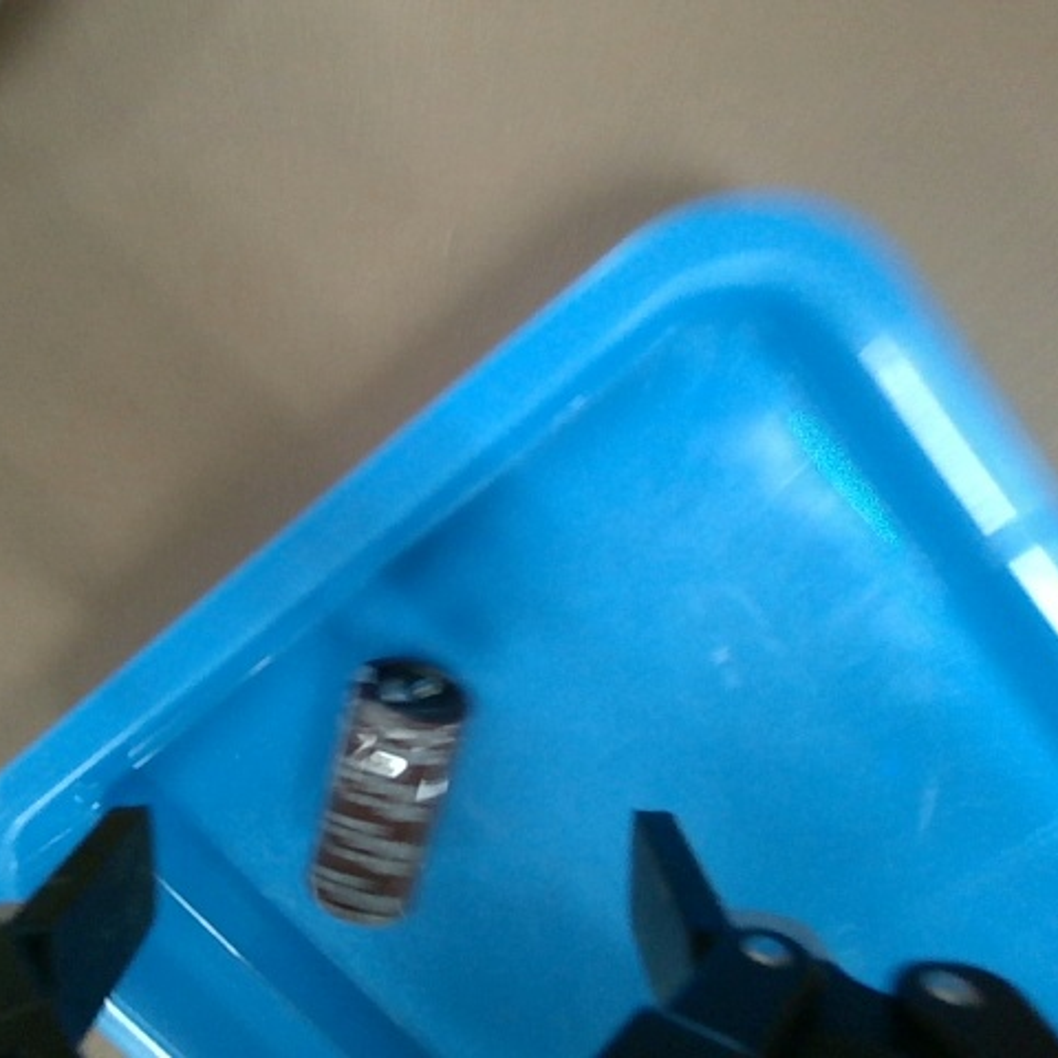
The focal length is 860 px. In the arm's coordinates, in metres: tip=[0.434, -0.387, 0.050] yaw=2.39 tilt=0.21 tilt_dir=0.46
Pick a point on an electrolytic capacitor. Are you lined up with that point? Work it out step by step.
Electrolytic capacitor: at (389, 790)
Where the gripper would land: (414, 755)
Gap right in the image ≈ -0.007 m
Gap up in the image ≈ -0.009 m
Image right, in the arm's axes = (cos(yaw), sin(yaw)) = (cos(2.39), sin(2.39)) = (-0.731, 0.683)
Image up, in the arm's axes = (-sin(yaw), cos(yaw)) = (-0.683, -0.731)
Move = gap right × image right + gap up × image up = -0.007 × (-0.731, 0.683) + (-0.009) × (-0.683, -0.731) = (0.011, 0.002) m
Target = tip + move = (0.434, -0.387) + (0.011, 0.002) = (0.445, -0.385) m
Distance to move = √(0.011² + 0.002²) = 0.011 m
Lined up (within 0.02 m)? 0.011 < 0.02, so yes
